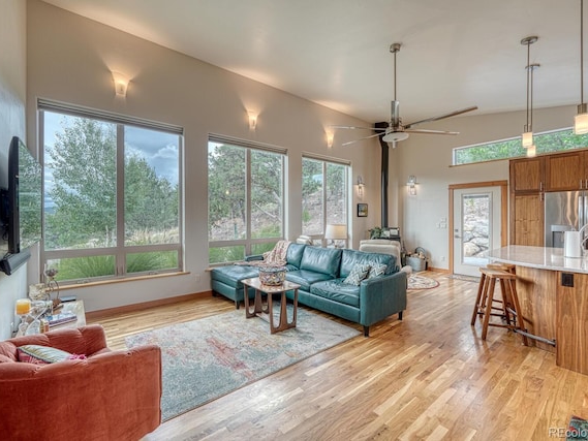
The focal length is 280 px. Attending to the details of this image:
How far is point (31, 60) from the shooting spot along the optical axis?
3183 millimetres

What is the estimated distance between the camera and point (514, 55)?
4.14m

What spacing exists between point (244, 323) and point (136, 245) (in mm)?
2033

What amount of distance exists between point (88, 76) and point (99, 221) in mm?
1919

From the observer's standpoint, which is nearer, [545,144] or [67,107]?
[67,107]

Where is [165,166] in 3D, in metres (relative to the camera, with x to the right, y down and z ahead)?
(-2.04, -0.85, 4.34)

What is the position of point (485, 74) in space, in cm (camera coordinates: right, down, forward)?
(317, -242, 474)

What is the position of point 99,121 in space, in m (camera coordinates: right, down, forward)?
(-2.70, -1.37, 3.75)

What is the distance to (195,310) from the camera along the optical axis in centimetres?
401

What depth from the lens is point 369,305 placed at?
10.5ft

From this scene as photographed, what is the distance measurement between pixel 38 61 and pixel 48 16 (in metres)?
0.59

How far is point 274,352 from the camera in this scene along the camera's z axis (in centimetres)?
279

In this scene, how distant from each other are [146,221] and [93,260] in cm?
85

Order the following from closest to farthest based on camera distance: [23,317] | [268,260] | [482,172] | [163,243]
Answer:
[23,317]
[163,243]
[268,260]
[482,172]

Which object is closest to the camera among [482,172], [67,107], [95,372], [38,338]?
[95,372]

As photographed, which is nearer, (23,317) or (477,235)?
(23,317)

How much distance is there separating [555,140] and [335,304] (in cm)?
580

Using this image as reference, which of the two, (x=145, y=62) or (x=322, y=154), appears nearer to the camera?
(x=145, y=62)

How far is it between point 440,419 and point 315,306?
2.00 metres

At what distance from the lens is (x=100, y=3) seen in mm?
3268

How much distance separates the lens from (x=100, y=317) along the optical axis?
362 cm

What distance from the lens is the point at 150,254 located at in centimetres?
419

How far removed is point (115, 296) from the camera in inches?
148
